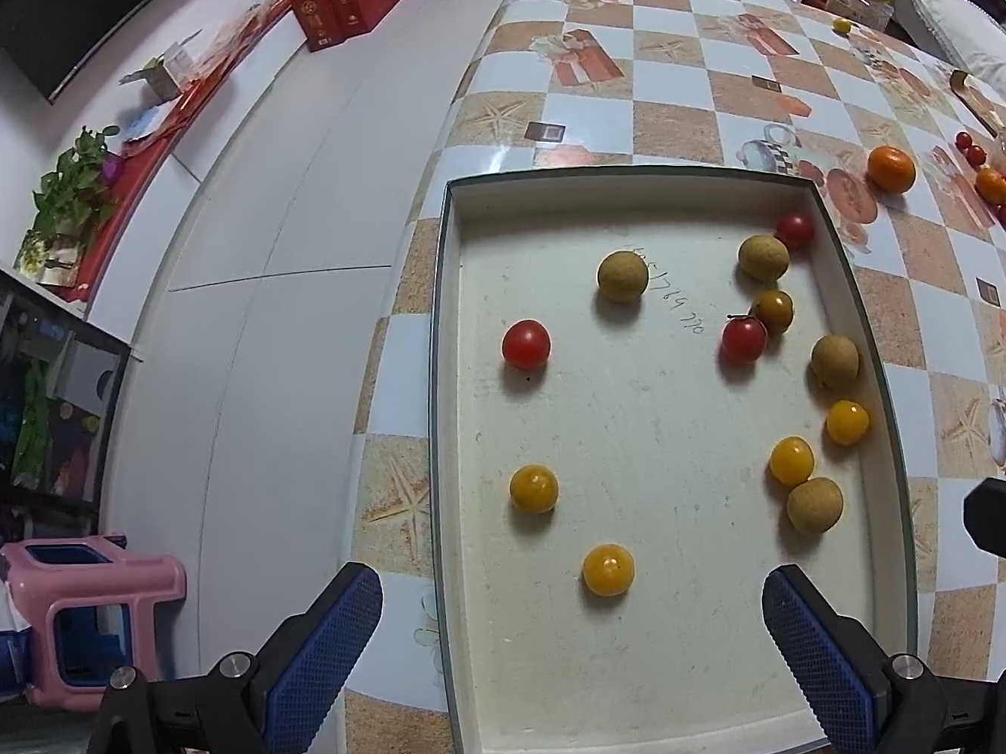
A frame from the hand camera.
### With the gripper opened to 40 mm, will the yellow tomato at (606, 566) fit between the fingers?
yes

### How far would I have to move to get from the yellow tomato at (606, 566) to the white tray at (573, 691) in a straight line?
Around 65 mm.

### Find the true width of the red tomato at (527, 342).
Something like 22 mm.

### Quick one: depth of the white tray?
Approximately 188 mm.

